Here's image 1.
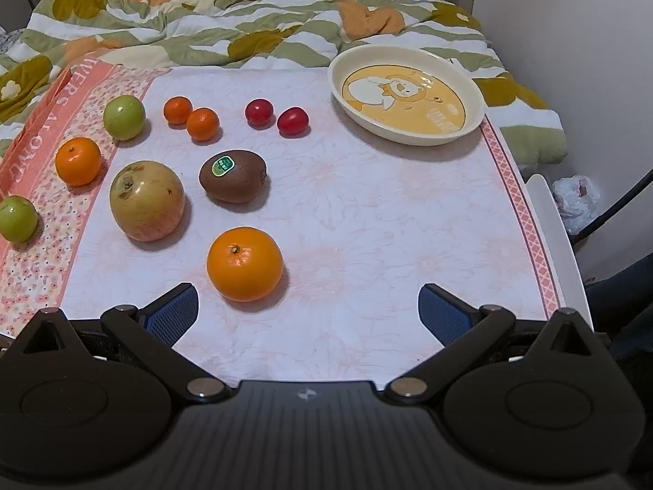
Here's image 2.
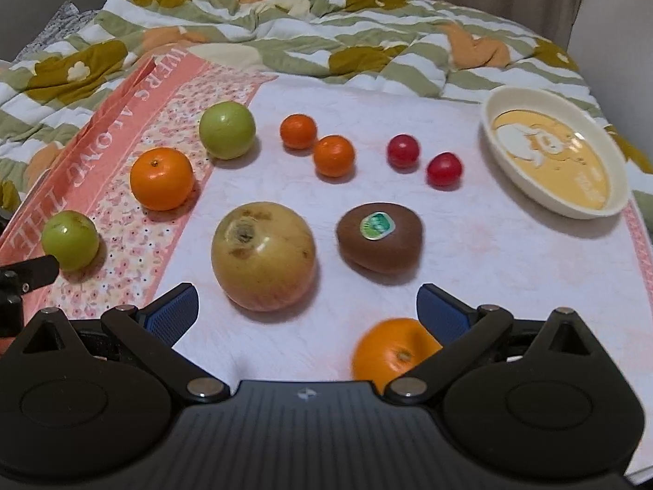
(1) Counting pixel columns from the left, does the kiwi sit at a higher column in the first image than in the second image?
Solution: no
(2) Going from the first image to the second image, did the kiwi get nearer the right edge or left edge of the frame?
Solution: right edge
